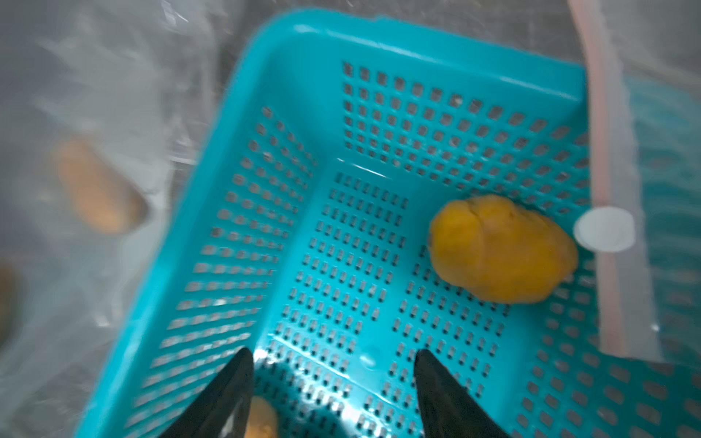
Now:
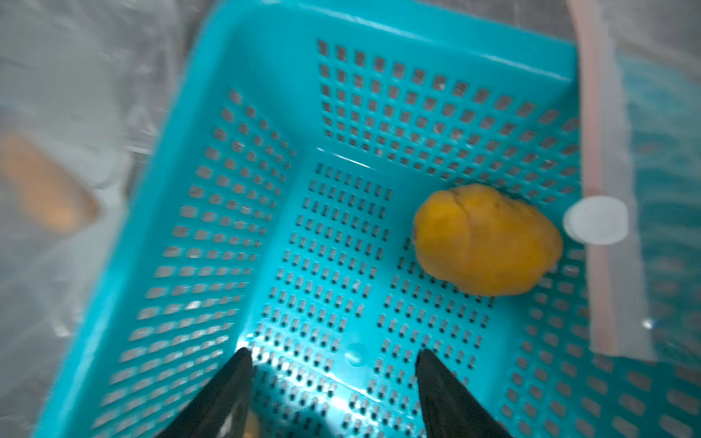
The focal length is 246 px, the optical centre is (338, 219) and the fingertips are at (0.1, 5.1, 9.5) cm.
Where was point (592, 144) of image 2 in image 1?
[601, 158]
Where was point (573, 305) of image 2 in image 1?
[589, 315]
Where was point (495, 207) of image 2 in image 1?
[510, 217]
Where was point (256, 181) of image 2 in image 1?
[281, 188]
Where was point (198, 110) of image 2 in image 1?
[238, 125]
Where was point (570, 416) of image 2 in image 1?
[587, 425]
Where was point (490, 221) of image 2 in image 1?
[504, 231]
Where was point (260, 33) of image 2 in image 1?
[293, 56]
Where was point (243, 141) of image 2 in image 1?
[272, 152]
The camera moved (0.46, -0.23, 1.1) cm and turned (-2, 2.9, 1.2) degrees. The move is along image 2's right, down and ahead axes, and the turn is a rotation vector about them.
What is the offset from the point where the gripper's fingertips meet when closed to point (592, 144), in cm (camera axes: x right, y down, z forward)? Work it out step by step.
In image 1: (601, 158)
Lens distortion: small
Corrected for the turn = (601, 158) rotated by (2, -2.9, -1.2) degrees = (577, 147)
Disparity in x = 577 - 592 = -15 px
Pixels from centre = 577 - 338 = 239 px
Depth = (focal length * move right - pixels from centre * move ahead) / disparity = (246 * 0.46 - 239 * 1.1) / (-15) = (113.16 - 262.9) / (-15) = -149.74 / (-15) = 10.0 cm
Right of the camera ≈ 10.4 cm
Down from the camera ≈ -2.9 cm
Offset = (right, down, depth) - fingertips = (10.4, -2.9, 10.0) - (0.1, 5.1, 9.5) = (10.3, -8.0, 0.5) cm
Would the fingertips close on that exact spot? no
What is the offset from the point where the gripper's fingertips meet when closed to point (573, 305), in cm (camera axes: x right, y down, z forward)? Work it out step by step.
In image 1: (589, 315)
Lens distortion: small
Corrected for the turn = (589, 315) rotated by (2, -2.9, -1.2) degrees = (564, 296)
Disparity in x = 564 - 573 = -9 px, too small to triangulate
Depth by eye ≈ 15.0 cm
Right of the camera ≈ 14.4 cm
Down from the camera ≈ 4.9 cm
Offset = (right, down, depth) - fingertips = (14.4, 4.9, 15.0) - (0.1, 5.1, 9.5) = (14.3, -0.2, 5.5) cm
Would the fingertips close on that exact spot? no
